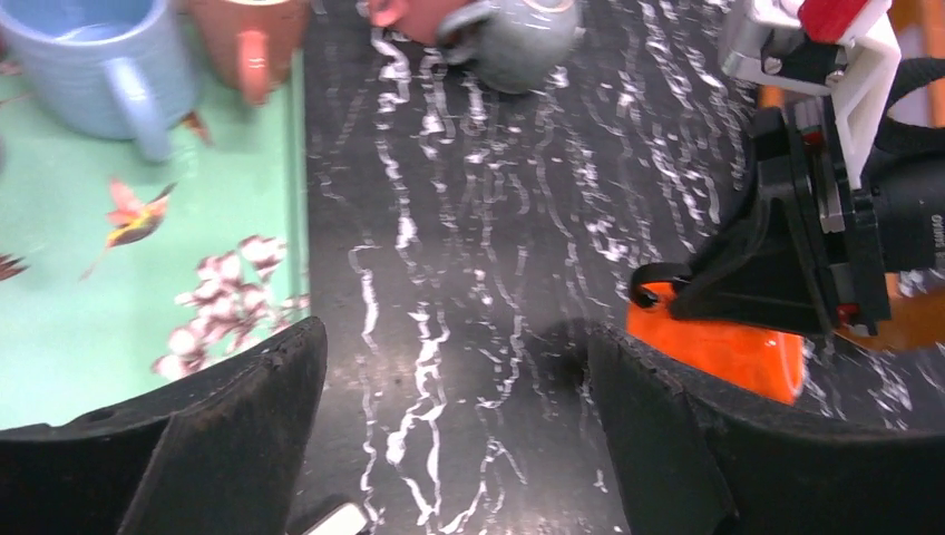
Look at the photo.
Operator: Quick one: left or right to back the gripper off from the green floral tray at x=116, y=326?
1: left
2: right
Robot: 2
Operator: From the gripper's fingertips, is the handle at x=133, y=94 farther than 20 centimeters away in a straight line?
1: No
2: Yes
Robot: 2
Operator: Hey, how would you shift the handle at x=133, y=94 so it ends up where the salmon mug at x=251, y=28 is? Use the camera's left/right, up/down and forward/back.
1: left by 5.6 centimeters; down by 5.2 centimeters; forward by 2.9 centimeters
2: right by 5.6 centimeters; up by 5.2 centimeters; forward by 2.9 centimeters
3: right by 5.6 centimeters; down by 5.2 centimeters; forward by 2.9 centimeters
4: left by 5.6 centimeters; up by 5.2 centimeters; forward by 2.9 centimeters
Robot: 2
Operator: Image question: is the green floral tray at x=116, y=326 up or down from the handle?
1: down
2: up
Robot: 1
